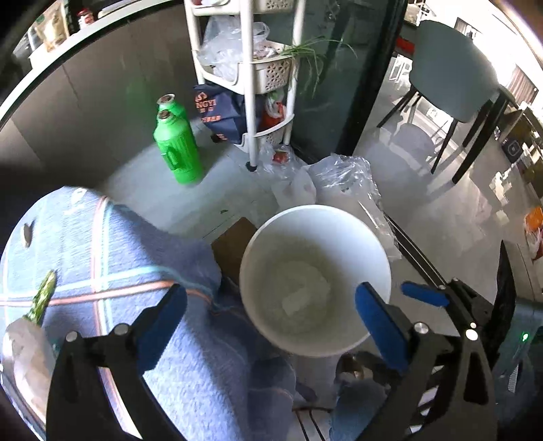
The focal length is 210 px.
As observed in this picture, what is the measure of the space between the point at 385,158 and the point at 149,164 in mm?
1282

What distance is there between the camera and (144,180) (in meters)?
0.843

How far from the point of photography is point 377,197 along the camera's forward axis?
672mm

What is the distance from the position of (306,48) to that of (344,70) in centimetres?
13.1

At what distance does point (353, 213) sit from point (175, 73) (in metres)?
0.957

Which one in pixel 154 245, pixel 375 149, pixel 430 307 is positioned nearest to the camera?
pixel 154 245

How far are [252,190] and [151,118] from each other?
0.631 m

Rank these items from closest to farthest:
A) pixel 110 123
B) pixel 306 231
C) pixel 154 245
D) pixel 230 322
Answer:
pixel 154 245
pixel 230 322
pixel 306 231
pixel 110 123

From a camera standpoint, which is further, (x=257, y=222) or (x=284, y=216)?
(x=257, y=222)

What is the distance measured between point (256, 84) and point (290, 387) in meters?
0.781

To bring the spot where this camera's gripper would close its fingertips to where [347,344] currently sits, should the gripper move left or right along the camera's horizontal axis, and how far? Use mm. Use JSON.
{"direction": "right", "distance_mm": 89}

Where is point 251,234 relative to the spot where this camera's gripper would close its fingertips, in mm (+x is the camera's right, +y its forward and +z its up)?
(-53, 383, 11)

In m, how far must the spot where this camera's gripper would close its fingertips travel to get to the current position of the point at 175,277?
0.078

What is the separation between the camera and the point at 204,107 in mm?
656

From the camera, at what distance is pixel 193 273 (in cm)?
19.2

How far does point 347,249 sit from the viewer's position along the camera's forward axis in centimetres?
33.1

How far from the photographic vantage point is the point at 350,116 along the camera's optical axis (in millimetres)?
589

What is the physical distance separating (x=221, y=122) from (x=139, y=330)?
77.6cm

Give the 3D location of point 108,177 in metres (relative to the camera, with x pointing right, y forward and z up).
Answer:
(-0.866, 0.819, 0.253)

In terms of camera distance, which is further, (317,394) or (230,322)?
(317,394)

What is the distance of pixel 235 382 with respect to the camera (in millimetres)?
119

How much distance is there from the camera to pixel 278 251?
33.7 centimetres

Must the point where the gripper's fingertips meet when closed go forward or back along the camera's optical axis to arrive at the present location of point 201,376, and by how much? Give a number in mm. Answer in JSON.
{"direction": "back", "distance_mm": 22}

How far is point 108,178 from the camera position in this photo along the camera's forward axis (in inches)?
32.82

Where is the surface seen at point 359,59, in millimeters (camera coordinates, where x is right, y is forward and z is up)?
(241, 407, 466)

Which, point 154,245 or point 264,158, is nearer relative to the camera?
point 154,245

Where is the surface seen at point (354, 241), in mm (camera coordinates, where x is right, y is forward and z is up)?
(127, 306, -25)
